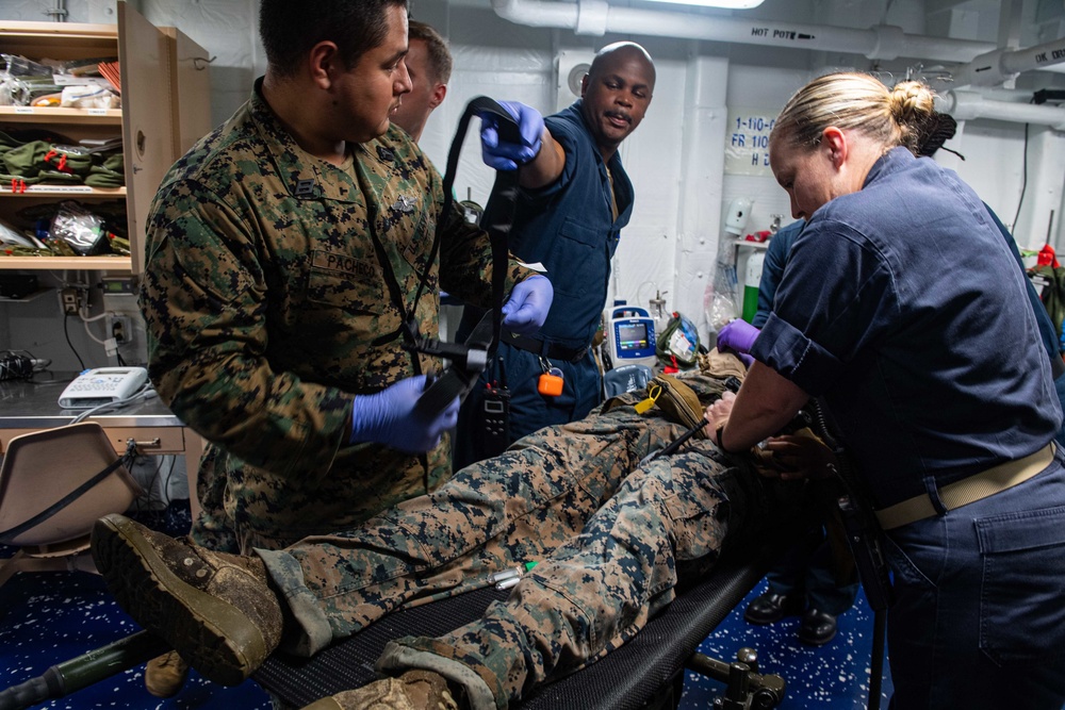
(1) Teleop here, how wide is the blue nitrile glove located at <399, 417> so I can set the jaws in m?
Solution: Approx. 0.11 metres.
(2) Tell me the distance from the viewpoint to the marine in camouflage uniform located at <297, 319>. I need it in m.
Solution: Approx. 1.35 metres.
(3) Along its longest axis, how long is the combat boot located at <191, 597> in m?
Solution: Approx. 0.30 metres.
(4) Distance from camera: which is greater, the combat boot located at <191, 597> or the blue nitrile glove located at <399, 417>?
Solution: The blue nitrile glove.
